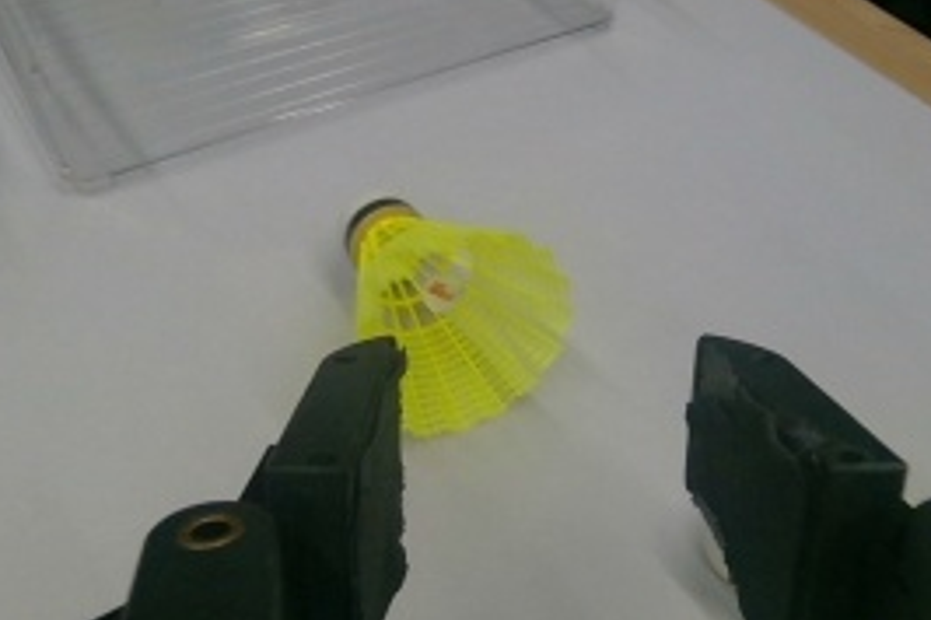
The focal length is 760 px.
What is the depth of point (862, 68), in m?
0.368
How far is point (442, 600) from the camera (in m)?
0.196
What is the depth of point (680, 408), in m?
0.240
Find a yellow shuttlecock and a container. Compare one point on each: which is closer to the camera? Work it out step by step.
Yellow shuttlecock: pixel (463, 285), depth ≈ 22.3 cm
Container: pixel (180, 36), depth ≈ 31.5 cm
Depths: 22.3 < 31.5
Answer: yellow shuttlecock
